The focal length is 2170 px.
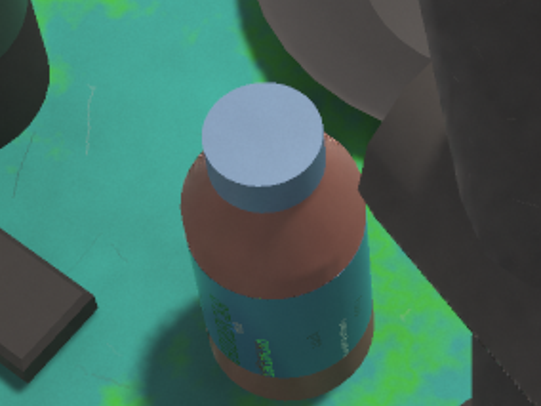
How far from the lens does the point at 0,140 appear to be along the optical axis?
25.78 inches

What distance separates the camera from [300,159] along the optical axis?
1.728ft

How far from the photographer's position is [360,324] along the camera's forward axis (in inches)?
23.40

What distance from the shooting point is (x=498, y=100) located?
1.081 ft

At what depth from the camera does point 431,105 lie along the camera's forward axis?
1.327 feet

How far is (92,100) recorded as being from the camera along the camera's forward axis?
0.665 metres

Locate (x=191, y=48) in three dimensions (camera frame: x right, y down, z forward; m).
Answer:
(-0.025, -0.048, 0.671)

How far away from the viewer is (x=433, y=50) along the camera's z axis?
0.346 metres

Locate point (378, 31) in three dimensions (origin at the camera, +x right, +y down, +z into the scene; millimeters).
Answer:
(33, -53, 662)

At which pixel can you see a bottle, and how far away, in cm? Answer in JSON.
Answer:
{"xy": [279, 244], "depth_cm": 54.1}

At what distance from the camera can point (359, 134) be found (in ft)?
2.136
